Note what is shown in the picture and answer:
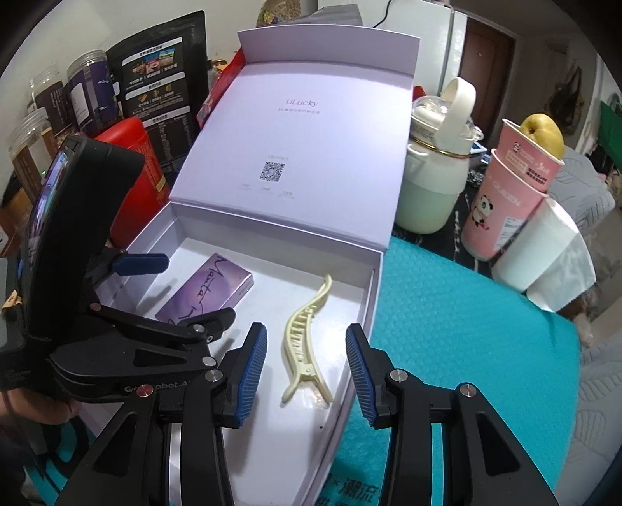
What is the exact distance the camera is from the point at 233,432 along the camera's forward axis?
14.5cm

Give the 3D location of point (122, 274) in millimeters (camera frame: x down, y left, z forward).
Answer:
(7, 144, 148)

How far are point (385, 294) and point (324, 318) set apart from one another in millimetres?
63

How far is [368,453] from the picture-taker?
0.136 meters

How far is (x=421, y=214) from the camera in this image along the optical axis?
24.7cm

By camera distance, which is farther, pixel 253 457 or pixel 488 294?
pixel 488 294

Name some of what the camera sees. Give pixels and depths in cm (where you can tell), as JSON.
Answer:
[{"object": "teal mat", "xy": [467, 331], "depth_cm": 19.0}, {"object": "clip", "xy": [305, 343], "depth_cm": 17.5}, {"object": "pale green bottle", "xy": [435, 171], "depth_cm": 20.2}, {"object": "tissue roll", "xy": [544, 249]}, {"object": "case", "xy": [206, 296], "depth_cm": 19.6}, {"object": "box lid", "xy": [296, 156], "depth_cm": 19.8}]

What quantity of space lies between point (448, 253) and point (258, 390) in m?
0.268

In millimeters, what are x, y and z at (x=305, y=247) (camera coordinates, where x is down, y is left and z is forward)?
(-16, 0, 203)

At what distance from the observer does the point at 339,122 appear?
0.647 feet

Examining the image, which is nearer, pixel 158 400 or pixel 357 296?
pixel 158 400

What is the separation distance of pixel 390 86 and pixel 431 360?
28.0 centimetres

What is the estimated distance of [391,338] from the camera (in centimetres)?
19.3

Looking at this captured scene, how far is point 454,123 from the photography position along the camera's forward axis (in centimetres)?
15.7

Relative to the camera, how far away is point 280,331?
0.647ft

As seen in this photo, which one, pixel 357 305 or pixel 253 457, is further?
pixel 357 305

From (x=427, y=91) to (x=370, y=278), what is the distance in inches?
31.05

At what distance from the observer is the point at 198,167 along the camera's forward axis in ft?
0.708
